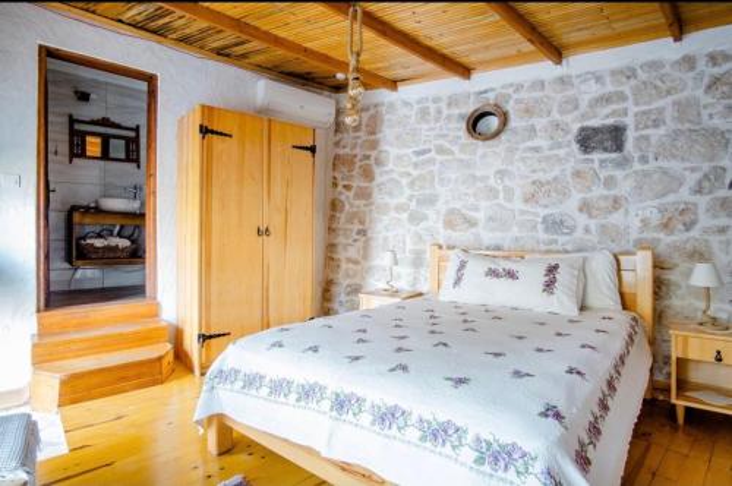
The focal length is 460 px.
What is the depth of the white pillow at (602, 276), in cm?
288.1
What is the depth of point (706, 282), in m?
2.518
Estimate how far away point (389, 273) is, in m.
3.832
